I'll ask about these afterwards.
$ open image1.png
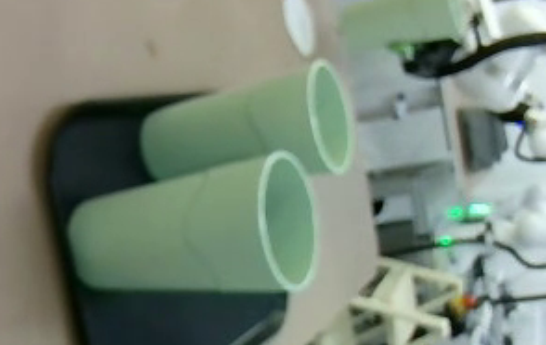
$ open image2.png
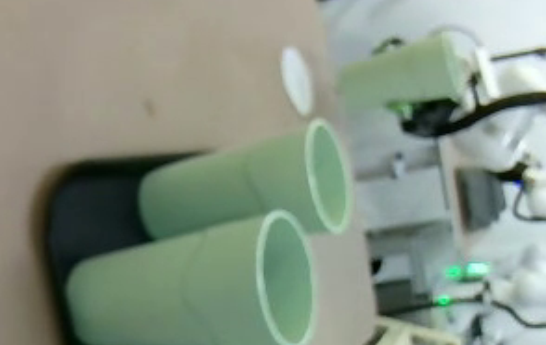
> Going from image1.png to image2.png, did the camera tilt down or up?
Up.
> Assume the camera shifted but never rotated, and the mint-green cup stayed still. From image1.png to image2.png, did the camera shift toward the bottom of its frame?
No.
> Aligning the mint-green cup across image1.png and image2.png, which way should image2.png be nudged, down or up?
Up.
